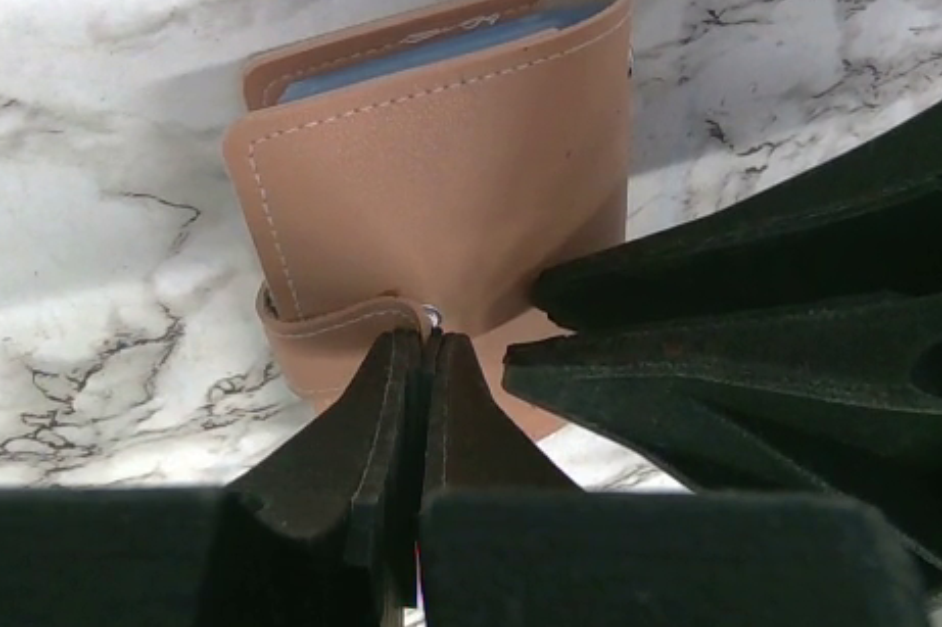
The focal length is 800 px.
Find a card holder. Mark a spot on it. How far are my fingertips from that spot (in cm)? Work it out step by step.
Where the fingertips would meet: pixel (428, 350), depth: about 14.9 cm
Card holder: pixel (409, 197), depth: about 13.9 cm
Forward = object depth - fingertip depth = 13.9 - 14.9 = -1.0 cm
Right of the fingertips: about -0.3 cm
Down from the fingertips: about -2.8 cm
Total distance = sqrt(forward^2 + right^2 + down^2) = sqrt((-1.0)^2 + (-0.3)^2 + (-2.8)^2) = 3.0 cm
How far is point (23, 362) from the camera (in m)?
0.157
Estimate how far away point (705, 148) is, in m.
0.196
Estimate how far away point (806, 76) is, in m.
0.195
